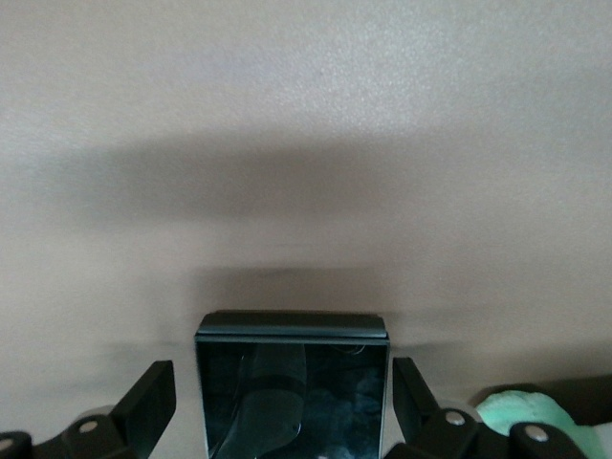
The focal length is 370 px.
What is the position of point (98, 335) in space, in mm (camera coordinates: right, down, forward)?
(-88, 44, 154)

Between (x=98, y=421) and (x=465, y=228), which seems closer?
(x=98, y=421)

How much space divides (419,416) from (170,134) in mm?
125

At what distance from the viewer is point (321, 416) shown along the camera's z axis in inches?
5.90

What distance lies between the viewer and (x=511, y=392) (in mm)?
153

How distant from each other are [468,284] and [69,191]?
0.16 meters

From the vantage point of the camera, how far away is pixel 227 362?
14.4 centimetres

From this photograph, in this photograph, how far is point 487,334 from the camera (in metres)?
0.15

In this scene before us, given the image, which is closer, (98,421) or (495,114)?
(98,421)

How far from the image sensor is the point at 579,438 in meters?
0.13

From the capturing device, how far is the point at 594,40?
120 mm

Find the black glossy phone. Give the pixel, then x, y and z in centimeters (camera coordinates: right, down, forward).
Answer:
(292, 392), at (-0.6, 6.4, 14.7)

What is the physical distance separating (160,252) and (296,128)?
71mm

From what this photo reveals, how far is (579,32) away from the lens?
119 millimetres

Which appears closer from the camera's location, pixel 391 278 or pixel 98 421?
pixel 98 421

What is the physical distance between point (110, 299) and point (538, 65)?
18.0cm

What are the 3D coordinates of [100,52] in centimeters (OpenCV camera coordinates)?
(-7.1, -6.1, 12.5)

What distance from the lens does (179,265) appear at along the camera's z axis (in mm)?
145
